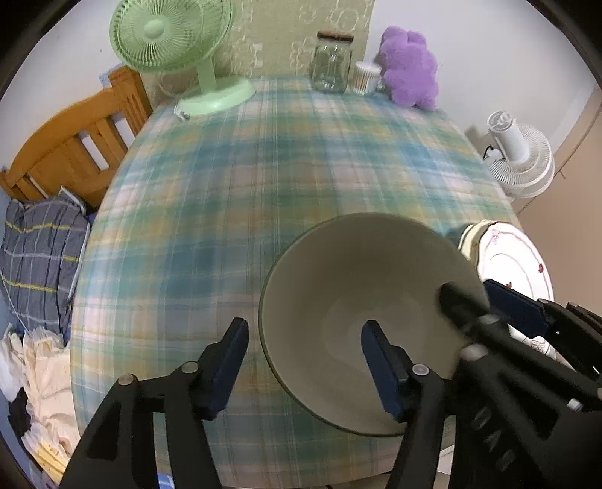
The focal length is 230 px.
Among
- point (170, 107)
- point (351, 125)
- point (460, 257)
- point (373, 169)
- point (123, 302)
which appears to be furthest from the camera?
point (170, 107)

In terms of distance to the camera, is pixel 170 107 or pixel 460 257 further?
pixel 170 107

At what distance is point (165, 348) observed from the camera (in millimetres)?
182

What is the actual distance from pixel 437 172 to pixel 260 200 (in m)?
0.274

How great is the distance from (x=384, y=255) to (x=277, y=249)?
0.387 ft

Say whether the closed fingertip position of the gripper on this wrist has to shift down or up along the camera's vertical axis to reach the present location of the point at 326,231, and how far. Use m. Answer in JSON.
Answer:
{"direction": "up", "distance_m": 0.052}

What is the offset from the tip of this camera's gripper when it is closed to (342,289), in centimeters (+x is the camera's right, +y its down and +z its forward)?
(2.5, -1.8, 1.3)

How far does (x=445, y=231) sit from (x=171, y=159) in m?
0.401

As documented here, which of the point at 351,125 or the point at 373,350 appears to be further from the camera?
the point at 351,125

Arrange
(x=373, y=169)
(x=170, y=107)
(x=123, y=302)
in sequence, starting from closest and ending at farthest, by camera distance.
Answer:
(x=123, y=302) < (x=373, y=169) < (x=170, y=107)

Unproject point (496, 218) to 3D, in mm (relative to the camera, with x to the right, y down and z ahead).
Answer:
(312, -72, 274)

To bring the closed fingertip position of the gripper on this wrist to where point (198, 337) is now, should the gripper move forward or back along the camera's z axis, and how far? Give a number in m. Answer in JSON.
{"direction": "forward", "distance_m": 0.059}

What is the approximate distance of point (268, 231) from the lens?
0.238 metres

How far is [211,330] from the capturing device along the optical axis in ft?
0.634

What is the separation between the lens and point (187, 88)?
0.403 meters

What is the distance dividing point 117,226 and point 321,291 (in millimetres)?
287

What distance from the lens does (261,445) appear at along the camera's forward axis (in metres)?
0.152

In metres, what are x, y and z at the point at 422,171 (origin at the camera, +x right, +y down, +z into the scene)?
(0.179, -0.137, 0.297)

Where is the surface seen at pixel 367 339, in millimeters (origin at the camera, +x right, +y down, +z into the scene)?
(29, 35, 97)

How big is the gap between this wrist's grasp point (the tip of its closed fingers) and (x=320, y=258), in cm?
3.8

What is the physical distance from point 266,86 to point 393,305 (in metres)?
0.506

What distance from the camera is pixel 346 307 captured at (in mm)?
144

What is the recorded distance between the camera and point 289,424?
0.163 metres

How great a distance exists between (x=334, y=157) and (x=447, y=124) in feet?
1.137

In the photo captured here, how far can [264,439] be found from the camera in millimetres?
155

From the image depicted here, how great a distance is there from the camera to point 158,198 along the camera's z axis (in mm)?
253

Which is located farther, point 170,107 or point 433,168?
point 170,107
